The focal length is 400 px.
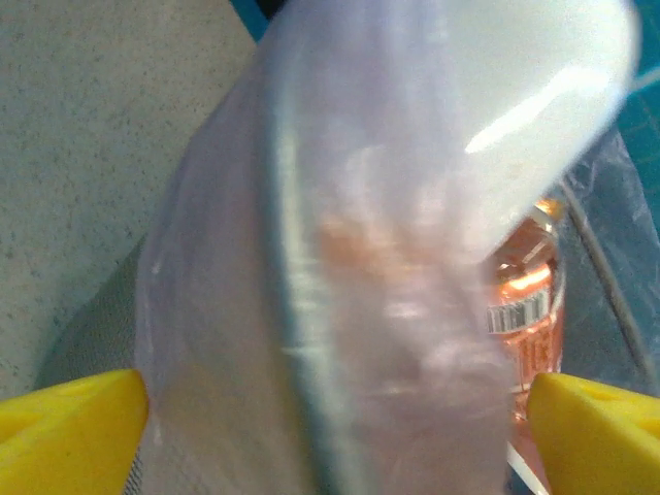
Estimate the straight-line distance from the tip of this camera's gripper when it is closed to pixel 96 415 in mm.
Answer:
49

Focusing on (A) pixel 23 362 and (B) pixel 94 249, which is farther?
(B) pixel 94 249

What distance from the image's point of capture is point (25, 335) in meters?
0.26

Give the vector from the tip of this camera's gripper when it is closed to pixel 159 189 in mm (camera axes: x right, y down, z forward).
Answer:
(-157, -87, 272)

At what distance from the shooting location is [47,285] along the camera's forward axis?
0.28 meters

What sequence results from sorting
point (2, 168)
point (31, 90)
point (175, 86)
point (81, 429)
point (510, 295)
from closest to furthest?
1. point (81, 429)
2. point (510, 295)
3. point (2, 168)
4. point (31, 90)
5. point (175, 86)

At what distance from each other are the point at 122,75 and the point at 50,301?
22.9 cm

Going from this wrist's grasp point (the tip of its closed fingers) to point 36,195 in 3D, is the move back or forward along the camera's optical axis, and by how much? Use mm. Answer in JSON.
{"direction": "forward", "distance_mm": 197}

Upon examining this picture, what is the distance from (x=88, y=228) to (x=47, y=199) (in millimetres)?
33

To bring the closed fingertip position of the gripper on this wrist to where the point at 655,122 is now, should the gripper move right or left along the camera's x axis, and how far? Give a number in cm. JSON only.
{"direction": "right", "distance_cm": 35.3}

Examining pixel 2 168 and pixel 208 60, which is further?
pixel 208 60

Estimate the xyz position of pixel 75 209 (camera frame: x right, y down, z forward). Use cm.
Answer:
(-19.6, -2.9, 30.6)

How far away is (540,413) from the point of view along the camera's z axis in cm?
8.8

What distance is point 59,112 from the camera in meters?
0.33

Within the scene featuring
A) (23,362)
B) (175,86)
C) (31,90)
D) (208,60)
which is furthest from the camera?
(208,60)

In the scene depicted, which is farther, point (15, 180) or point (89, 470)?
point (15, 180)

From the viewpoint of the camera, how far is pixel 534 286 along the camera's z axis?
0.14 metres

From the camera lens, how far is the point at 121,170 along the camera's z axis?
13.57 inches

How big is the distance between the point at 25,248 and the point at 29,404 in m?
0.26

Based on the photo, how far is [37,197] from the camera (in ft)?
0.95

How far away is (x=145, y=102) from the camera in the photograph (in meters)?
0.39

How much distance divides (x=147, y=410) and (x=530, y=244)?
5.20 inches

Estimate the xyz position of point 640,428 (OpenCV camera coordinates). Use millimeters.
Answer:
(52, 30, 66)

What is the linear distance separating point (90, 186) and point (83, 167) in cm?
1.7

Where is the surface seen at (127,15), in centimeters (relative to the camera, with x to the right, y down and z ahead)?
(-21.0, -24.0, 41.2)

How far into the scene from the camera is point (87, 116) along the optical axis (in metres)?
0.34
